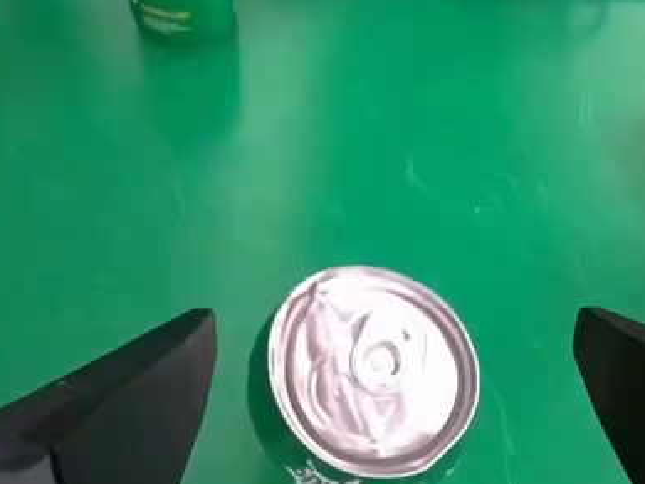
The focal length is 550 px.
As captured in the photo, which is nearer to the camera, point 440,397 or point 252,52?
point 440,397

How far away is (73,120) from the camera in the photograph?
31.6cm

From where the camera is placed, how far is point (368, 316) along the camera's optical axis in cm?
13.9

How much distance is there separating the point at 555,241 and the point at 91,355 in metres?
0.25

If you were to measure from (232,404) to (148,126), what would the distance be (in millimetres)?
166

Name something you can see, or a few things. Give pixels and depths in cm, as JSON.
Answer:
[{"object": "green can", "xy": [375, 370], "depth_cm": 13.3}]

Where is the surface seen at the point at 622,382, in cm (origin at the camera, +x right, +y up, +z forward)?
(5.1, -2.4, 9.0)

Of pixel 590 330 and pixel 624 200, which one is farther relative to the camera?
pixel 624 200

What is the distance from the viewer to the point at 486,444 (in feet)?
0.82

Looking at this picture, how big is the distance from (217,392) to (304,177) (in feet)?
0.42

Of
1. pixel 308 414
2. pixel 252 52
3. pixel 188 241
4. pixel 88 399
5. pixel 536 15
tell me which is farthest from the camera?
pixel 536 15

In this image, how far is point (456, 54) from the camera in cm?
37.1

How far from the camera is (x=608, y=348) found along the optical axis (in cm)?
9.4

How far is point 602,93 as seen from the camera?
14.44 inches

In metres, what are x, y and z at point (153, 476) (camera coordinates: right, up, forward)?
(-0.025, -0.035, 0.082)

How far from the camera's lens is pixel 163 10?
32.1 cm

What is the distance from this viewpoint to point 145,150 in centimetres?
31.1

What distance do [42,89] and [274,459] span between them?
0.28 meters
